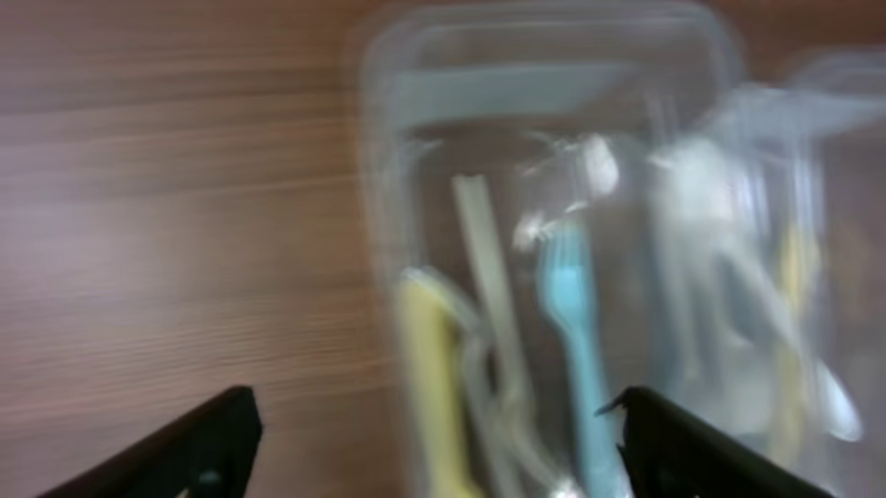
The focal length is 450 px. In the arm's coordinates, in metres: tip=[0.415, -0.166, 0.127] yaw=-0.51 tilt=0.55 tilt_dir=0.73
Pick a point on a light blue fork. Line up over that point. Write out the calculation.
Light blue fork: at (568, 295)
Spot straight below the gripper: (388, 330)
Offset right in the picture: about 0.100 m
Offset up in the picture: about 0.018 m
Picture right, in the arm's axes = (cos(yaw), sin(yaw)) = (cos(-0.51), sin(-0.51)) = (0.873, -0.488)
Picture up, in the arm's axes = (-sin(yaw), cos(yaw)) = (0.488, 0.873)
Move = offset right * picture right + offset up * picture up = 0.100 * (0.873, -0.488) + 0.018 * (0.488, 0.873) = (0.096, -0.033) m
Goal = tip + move = (0.415, -0.166) + (0.096, -0.033) = (0.511, -0.199) m
Distance to move = sqrt(0.096^2 + (-0.033)^2) = 0.102 m
Already lined up (within 0.02 m)? 0.102 >= 0.02, so no
